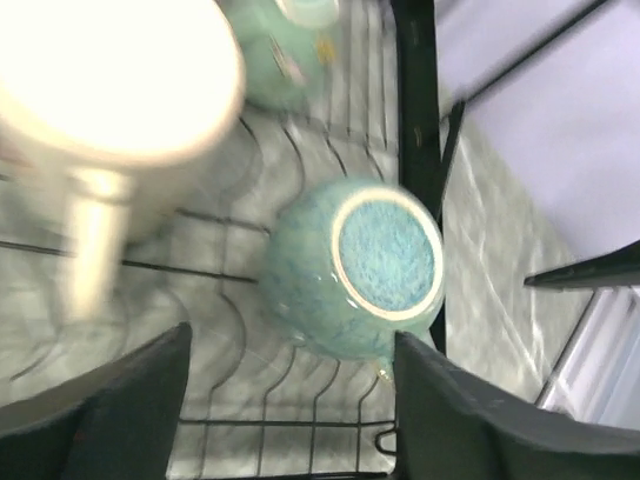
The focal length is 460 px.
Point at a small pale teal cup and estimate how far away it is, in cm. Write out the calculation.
Location: (353, 273)
Edge pixels: (270, 241), (443, 299)
Size in pixels = sqrt((443 - 270)^2 + (299 - 241)^2) = 182 px
Real size: about 9.9 cm
Distance = focal length * real size / size in pixels = 460 * 9.9 / 182 = 25.0 cm
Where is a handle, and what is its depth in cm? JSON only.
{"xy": [102, 193], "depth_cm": 17.4}
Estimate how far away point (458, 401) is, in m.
0.087
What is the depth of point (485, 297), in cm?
42.0
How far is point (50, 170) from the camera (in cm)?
17.8
